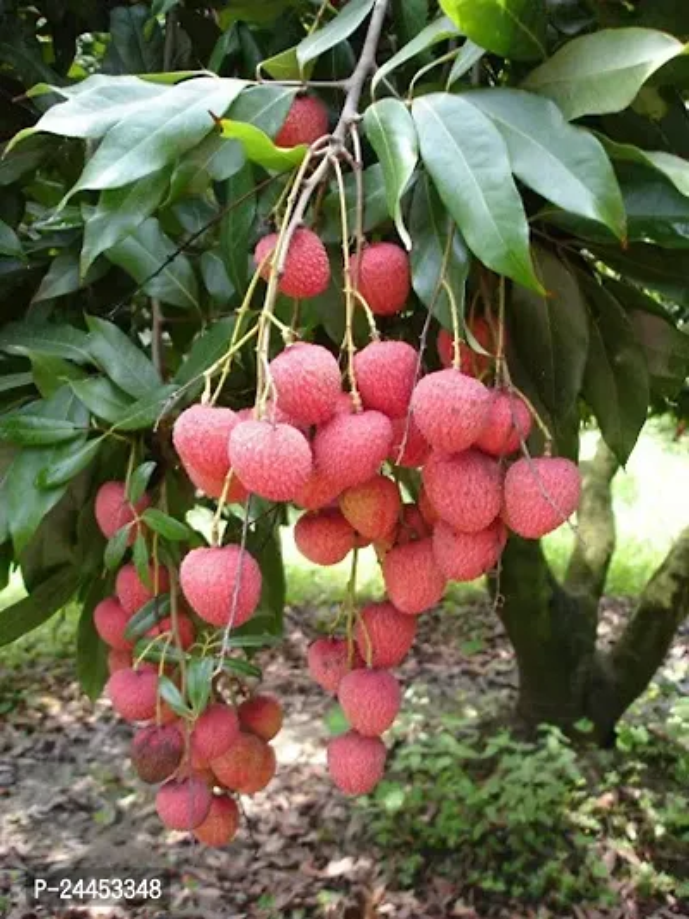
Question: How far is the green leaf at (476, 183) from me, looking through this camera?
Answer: The camera is 62 cm from the green leaf at (476, 183).

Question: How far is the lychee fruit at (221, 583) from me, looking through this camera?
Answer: The camera is 68 cm from the lychee fruit at (221, 583).

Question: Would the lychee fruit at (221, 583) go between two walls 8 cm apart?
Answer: Yes.

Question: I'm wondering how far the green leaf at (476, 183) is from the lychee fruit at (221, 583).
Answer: Best guess: 20 cm.

